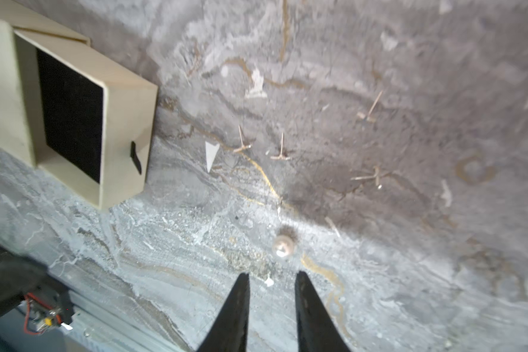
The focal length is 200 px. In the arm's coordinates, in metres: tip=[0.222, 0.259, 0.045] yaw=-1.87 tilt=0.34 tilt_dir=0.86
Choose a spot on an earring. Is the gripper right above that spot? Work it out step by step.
Earring: pixel (283, 245)
Where the gripper would land: (292, 238)
Error right in the picture ≈ -0.006 m
Error up in the picture ≈ -0.006 m
Picture right, in the arm's axes = (cos(yaw), sin(yaw)) = (cos(-1.87), sin(-1.87)) = (-0.295, -0.956)
Picture up, in the arm's axes = (-sin(yaw), cos(yaw)) = (0.956, -0.295)
Move = error right × picture right + error up × picture up = -0.006 × (-0.295, -0.956) + (-0.006) × (0.956, -0.295) = (-0.004, 0.008) m
New position = tip + move = (0.222, 0.259) + (-0.004, 0.008) = (0.218, 0.267) m
Distance to move = √((-0.004)² + 0.008²) = 0.009 m
Lined up (within 0.02 m)? 0.009 < 0.02, so yes
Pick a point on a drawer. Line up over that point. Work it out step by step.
Drawer: pixel (127, 133)
Where the gripper would land: (292, 238)
Error right in the picture ≈ -0.093 m
Error up in the picture ≈ 0.060 m
Picture right, in the arm's axes = (cos(yaw), sin(yaw)) = (cos(-1.87), sin(-1.87)) = (-0.295, -0.956)
Picture up, in the arm's axes = (-sin(yaw), cos(yaw)) = (0.956, -0.295)
Move = error right × picture right + error up × picture up = -0.093 × (-0.295, -0.956) + 0.060 × (0.956, -0.295) = (0.085, 0.071) m
New position = tip + move = (0.222, 0.259) + (0.085, 0.071) = (0.307, 0.330) m
Distance to move = √(0.085² + 0.071²) = 0.111 m
Already lined up (within 0.02 m)? 0.111 ≥ 0.02, so no
